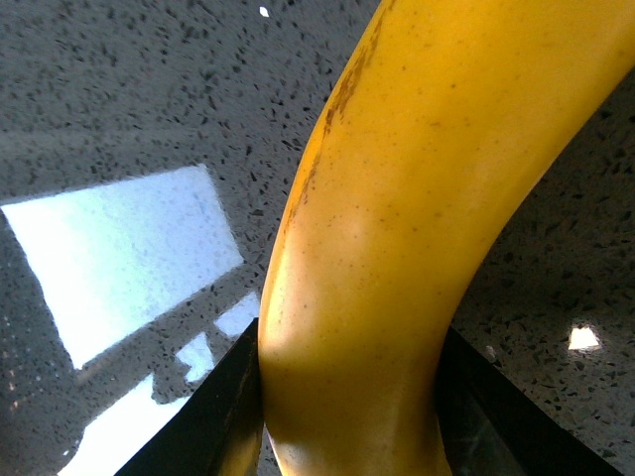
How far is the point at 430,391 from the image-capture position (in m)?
0.082

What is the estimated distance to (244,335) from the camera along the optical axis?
8.8 cm

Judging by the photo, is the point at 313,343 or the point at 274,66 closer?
the point at 313,343

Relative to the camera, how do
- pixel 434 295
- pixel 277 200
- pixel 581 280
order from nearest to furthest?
pixel 434 295 → pixel 581 280 → pixel 277 200

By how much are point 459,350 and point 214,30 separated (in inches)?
4.07

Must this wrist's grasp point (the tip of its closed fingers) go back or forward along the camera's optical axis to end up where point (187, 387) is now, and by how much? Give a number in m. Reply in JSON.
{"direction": "forward", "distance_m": 0.049}

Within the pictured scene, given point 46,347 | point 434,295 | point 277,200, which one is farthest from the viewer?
point 46,347

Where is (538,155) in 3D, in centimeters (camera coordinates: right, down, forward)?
(3.6, -1.4, 6.5)

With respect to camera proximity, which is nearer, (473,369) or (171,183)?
(473,369)

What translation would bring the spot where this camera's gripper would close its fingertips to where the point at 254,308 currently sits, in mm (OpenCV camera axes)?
(-28, -1, 28)

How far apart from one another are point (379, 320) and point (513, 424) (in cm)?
2.8

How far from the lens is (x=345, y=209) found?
69 mm

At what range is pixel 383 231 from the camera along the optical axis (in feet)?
0.222

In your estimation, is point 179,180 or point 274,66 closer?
point 274,66

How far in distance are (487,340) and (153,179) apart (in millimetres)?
112

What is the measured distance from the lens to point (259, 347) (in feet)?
0.271

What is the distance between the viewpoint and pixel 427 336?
7.4 centimetres

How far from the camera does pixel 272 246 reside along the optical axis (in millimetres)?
120

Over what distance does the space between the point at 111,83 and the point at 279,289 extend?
0.095 metres

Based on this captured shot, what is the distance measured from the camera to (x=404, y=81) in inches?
2.48

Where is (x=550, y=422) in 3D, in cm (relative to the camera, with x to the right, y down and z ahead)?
(3.9, 3.0, 6.6)

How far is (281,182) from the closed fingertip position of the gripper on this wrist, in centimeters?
4.5

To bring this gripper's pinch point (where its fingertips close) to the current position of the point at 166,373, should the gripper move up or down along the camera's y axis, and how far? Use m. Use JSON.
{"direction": "down", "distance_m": 0.028}

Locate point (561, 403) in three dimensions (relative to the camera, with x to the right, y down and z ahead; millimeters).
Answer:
(65, 43, 104)

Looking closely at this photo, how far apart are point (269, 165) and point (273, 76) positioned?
0.93 inches

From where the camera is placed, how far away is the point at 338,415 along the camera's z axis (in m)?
0.078

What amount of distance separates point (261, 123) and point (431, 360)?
0.249ft
